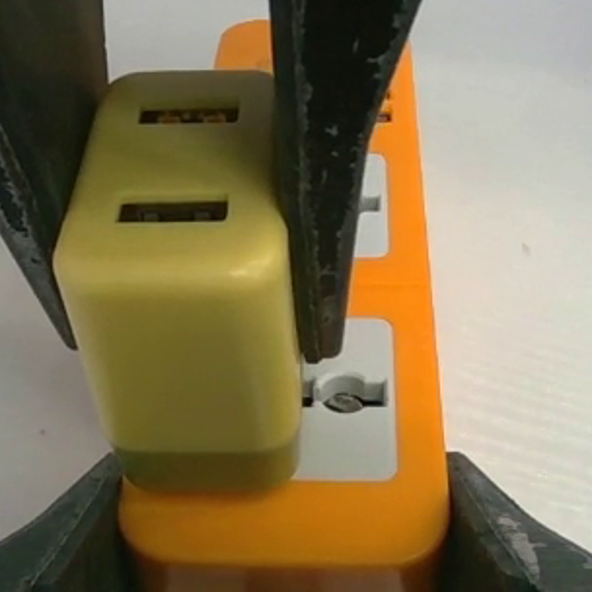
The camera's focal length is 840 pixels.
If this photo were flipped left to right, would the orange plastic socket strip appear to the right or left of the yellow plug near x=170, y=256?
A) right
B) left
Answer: B)
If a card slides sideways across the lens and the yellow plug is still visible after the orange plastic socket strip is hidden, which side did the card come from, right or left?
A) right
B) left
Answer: A)
